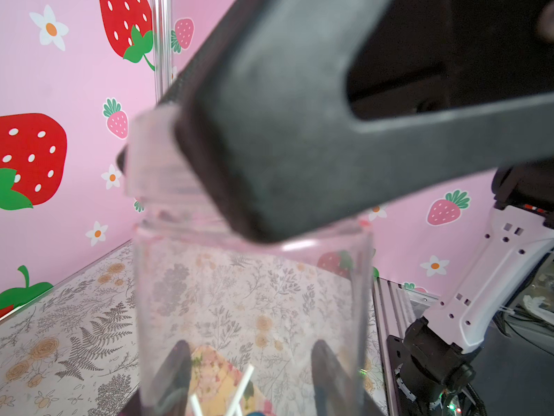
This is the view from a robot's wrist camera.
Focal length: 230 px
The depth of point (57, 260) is 49.2 cm.
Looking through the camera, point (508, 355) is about 54.7 cm away.
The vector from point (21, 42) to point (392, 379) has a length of 65.7 cm.
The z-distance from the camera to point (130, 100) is 60.1 cm.
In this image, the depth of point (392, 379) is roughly 7.5 cm.
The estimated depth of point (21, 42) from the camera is 37.6 cm.
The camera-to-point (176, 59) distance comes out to 67.1 cm.
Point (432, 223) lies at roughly 62.0 cm from the camera.
